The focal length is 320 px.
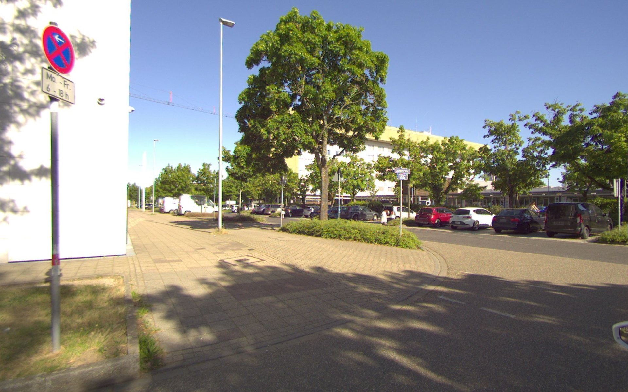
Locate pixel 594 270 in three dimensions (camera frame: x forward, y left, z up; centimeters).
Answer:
(735, -635, -158)

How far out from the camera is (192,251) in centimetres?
848

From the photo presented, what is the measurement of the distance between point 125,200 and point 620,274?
1326cm

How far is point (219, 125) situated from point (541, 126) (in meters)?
23.8

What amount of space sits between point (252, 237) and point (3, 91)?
282 inches

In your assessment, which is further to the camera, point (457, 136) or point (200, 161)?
point (200, 161)

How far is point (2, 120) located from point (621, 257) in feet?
52.7

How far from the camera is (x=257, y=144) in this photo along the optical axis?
14.8 m

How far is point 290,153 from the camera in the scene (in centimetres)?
1669

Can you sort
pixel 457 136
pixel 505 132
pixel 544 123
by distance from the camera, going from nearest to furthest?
pixel 544 123, pixel 505 132, pixel 457 136

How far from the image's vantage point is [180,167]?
56.5 metres

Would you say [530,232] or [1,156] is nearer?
[1,156]

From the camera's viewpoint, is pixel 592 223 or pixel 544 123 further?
pixel 544 123

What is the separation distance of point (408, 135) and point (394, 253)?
19657mm

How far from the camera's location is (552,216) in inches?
657

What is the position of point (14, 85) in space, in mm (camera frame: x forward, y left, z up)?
(7376, 6920, 2499)

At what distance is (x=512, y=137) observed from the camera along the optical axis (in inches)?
1178

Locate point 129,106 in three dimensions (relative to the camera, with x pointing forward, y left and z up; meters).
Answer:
(9.06, 5.25, 2.48)

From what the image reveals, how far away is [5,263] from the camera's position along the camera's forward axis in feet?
22.4

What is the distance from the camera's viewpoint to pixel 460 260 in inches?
338

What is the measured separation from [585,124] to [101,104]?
83.9 feet

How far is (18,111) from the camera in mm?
7408

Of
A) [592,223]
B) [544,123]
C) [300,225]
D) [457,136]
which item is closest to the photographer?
[300,225]
